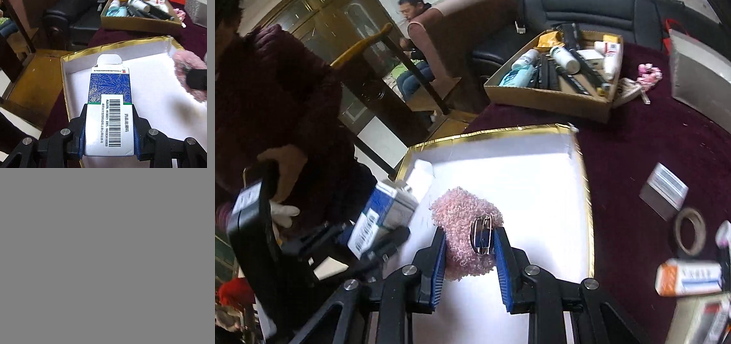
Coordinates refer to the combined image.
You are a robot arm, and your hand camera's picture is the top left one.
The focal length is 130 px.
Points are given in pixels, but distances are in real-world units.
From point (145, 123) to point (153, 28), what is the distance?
25.9 cm

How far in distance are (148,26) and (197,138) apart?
0.847ft

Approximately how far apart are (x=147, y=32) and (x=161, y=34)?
3.9cm

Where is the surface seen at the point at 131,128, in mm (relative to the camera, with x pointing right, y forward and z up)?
(19, 84, -31)

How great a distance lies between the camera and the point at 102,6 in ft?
3.74

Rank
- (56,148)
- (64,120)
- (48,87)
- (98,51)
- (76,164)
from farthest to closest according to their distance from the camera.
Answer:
1. (48,87)
2. (98,51)
3. (64,120)
4. (76,164)
5. (56,148)

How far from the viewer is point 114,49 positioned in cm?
22.6

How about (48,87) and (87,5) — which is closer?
(48,87)

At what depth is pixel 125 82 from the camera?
0.339ft

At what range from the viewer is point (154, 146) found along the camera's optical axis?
0.221 ft

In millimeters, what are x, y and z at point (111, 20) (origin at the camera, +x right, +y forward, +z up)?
(18, 281, 152)

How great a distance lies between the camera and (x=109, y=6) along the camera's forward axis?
33.3 centimetres

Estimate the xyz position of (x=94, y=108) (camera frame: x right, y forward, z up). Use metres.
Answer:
(-0.007, 0.092, -0.018)

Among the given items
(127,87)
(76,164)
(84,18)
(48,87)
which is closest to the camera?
(127,87)

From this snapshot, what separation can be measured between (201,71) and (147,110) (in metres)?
0.11

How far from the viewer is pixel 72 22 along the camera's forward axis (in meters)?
1.05

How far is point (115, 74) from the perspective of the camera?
0.11 metres

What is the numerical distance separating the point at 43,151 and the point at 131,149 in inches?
2.21

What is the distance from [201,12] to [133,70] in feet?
1.25

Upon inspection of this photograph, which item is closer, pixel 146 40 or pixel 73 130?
pixel 73 130

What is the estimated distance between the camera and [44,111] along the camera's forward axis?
49.4cm

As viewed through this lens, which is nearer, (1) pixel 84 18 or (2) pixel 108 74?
(2) pixel 108 74

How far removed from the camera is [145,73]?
9.01 inches
